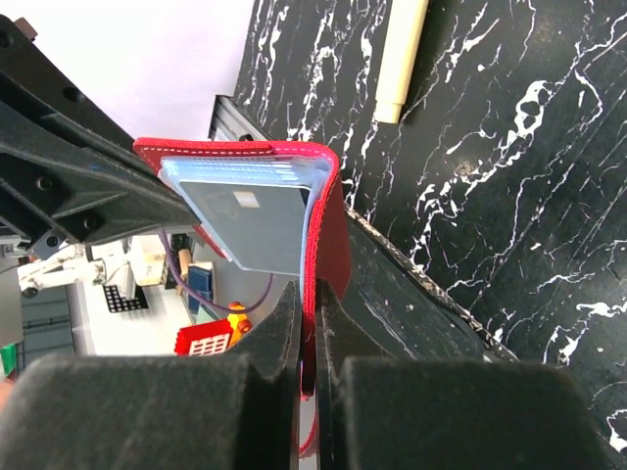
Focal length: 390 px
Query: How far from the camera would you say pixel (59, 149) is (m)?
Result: 0.167m
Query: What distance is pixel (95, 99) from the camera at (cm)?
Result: 66.7cm
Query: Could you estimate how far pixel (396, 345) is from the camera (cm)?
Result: 44.0cm
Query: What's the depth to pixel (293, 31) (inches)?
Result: 22.3in
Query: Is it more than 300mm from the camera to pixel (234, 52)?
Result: Yep
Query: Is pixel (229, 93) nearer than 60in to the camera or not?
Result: Yep
